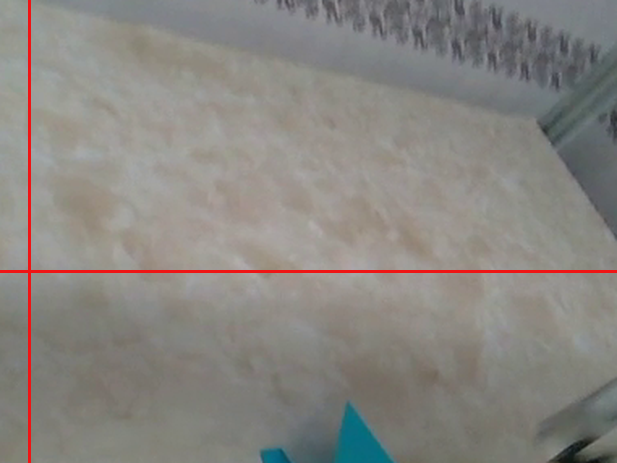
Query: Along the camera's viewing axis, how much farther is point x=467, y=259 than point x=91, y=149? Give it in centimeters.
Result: 15.4
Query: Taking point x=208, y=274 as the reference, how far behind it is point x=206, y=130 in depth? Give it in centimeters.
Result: 9.4
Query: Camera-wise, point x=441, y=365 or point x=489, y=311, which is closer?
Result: point x=441, y=365
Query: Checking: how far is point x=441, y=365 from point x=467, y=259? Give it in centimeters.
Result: 13.7
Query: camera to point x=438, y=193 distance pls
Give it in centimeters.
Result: 62.7
